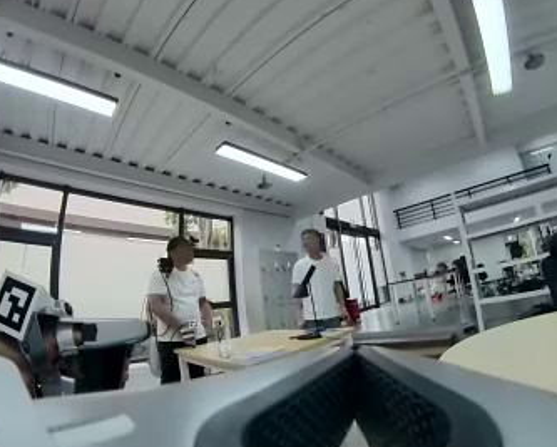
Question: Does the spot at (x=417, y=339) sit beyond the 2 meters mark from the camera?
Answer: Yes

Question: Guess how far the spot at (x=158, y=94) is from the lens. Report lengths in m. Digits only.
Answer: 2.25

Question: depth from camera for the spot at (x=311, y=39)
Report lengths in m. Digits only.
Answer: 1.71

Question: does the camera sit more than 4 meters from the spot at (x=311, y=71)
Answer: No

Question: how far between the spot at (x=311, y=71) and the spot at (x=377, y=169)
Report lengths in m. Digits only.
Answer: 2.33

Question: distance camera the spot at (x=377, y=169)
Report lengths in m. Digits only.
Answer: 3.86

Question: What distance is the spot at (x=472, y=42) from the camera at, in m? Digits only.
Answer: 1.44

